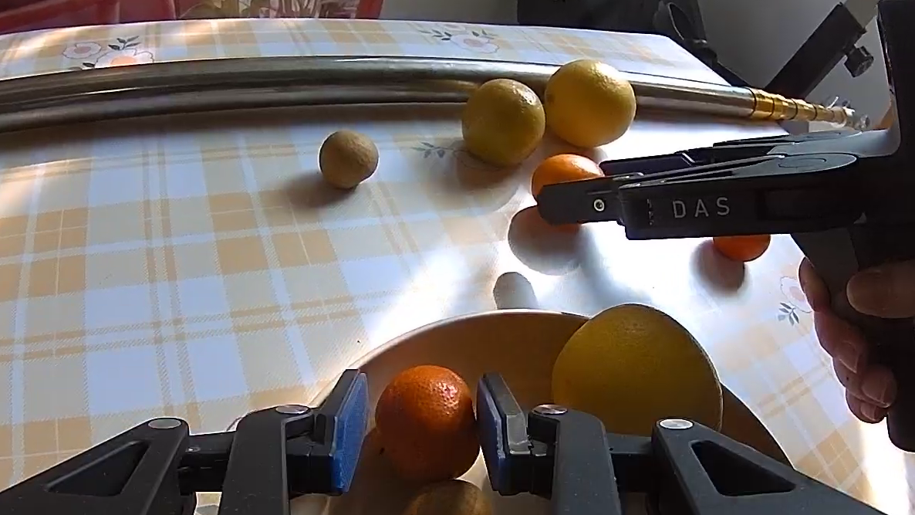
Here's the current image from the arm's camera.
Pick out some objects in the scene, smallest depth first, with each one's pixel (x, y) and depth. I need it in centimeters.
- orange fruit: [426, 424], 13.5 cm
- yellow citrus fruit: [632, 367], 16.6 cm
- yellow citrus fruit: [347, 158], 26.1 cm
- orange fruit: [568, 167], 27.5 cm
- orange fruit: [742, 249], 29.5 cm
- yellow citrus fruit: [503, 121], 29.8 cm
- yellow citrus fruit: [589, 103], 32.6 cm

